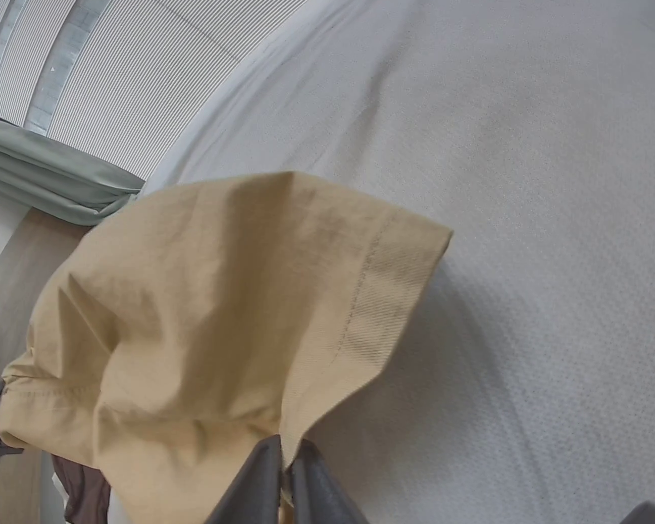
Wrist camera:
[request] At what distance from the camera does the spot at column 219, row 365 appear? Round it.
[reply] ~9 cm.
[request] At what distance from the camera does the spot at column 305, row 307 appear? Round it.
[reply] ~9 cm.
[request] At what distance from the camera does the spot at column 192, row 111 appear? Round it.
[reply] ~100 cm.
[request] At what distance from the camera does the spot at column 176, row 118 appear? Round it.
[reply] ~100 cm.
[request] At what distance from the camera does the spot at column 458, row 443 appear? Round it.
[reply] ~7 cm.
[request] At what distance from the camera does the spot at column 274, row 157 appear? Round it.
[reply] ~23 cm.
